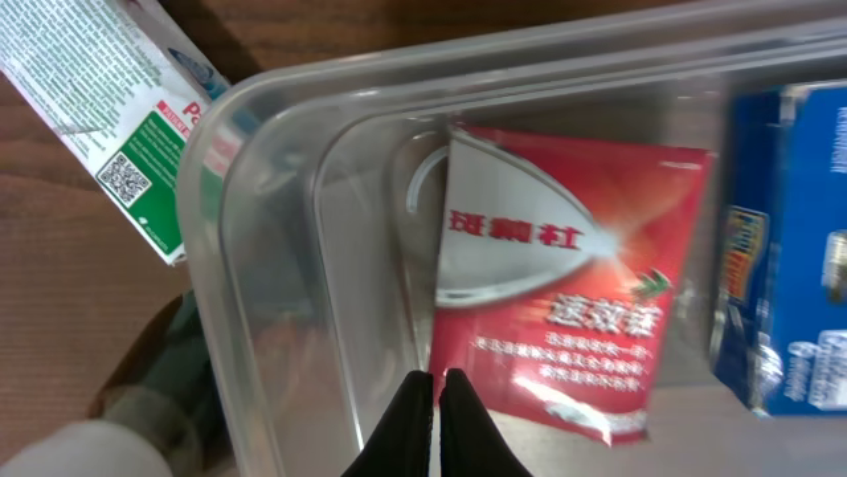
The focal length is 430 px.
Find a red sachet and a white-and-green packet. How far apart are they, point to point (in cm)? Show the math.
Red sachet: pixel (569, 305), depth ≈ 11.7 cm
White-and-green packet: pixel (119, 107), depth ≈ 12.8 cm
Difference across the image ≈ 14.3 cm
Depth difference = 12.8 − 11.7 = 1.1 cm
Straight-line distance = √(difference across the image² + depth difference²) = √(14.3² + 1.1²) = 14.3 cm
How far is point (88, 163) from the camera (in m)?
0.14
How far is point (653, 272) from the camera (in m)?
0.11
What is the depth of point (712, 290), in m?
0.16
